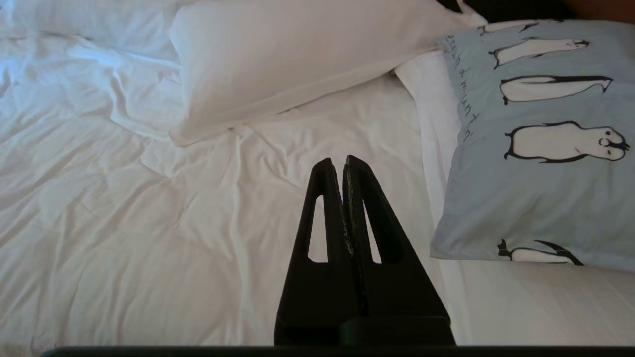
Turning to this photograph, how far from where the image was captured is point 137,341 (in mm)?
426

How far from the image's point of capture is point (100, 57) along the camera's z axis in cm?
92.0

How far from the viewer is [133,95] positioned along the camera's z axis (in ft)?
2.632

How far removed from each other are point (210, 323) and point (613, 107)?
0.570m

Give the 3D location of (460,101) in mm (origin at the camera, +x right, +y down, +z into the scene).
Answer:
(244, -134, 549)

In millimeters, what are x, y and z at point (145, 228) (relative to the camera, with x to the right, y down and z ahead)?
(-290, 83, 533)

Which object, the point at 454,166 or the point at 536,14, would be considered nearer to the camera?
the point at 454,166

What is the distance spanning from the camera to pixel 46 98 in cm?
78.8

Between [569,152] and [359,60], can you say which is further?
[359,60]

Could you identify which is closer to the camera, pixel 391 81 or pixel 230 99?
pixel 230 99

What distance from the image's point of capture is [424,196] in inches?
23.12

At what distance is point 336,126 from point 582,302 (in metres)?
0.519

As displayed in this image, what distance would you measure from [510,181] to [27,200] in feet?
2.543

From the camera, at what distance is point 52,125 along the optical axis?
2.359 feet

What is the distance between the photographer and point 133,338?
0.426 meters

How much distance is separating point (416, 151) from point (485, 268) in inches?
11.78

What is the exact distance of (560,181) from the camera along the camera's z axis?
1.134ft

